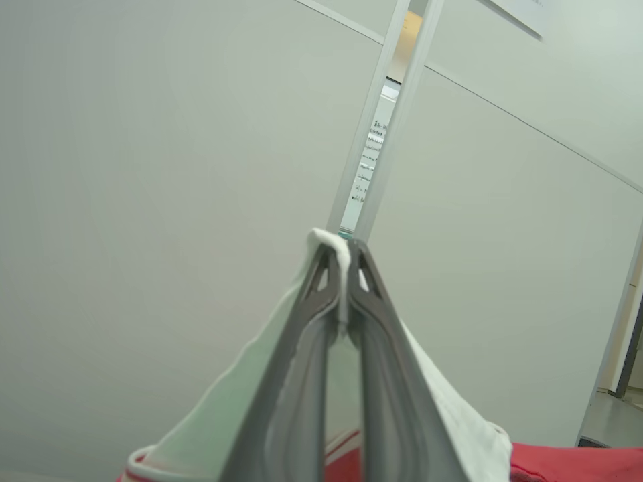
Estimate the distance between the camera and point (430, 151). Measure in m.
0.623 m

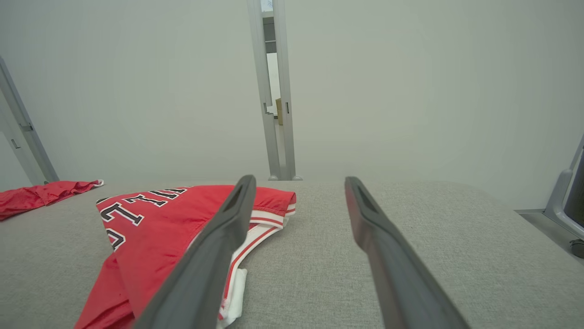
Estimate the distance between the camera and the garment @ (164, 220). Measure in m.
0.267 m

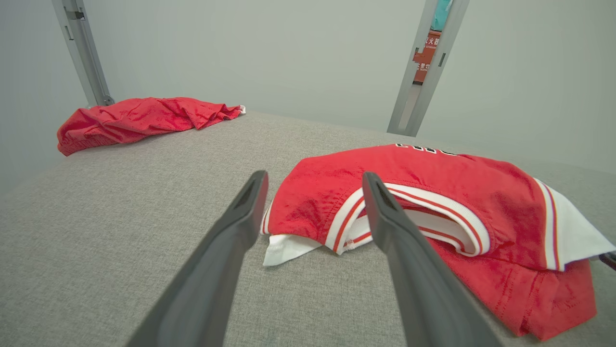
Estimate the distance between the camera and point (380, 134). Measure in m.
0.450 m

